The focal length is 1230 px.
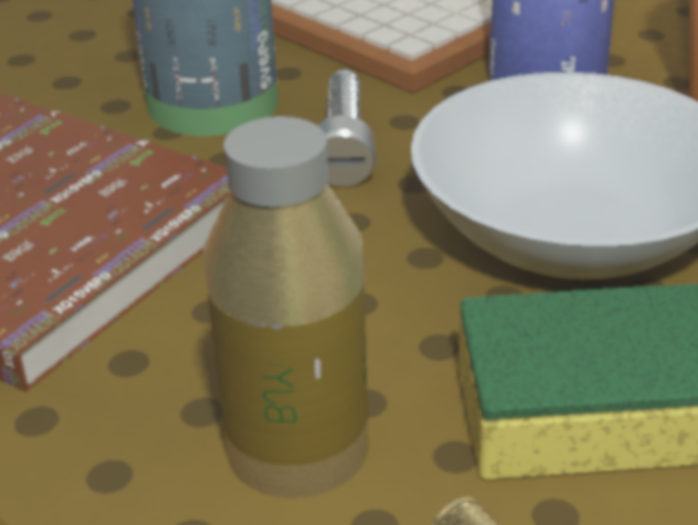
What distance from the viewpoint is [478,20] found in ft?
2.22

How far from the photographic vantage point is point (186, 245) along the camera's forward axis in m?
0.52

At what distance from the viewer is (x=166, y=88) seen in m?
0.60

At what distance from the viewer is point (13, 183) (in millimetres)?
546

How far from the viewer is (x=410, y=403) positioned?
449 millimetres

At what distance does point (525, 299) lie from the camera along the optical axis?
44.1 cm

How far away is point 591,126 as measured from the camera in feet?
1.85

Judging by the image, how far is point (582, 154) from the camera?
0.56 meters

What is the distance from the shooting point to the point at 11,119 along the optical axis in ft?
1.95
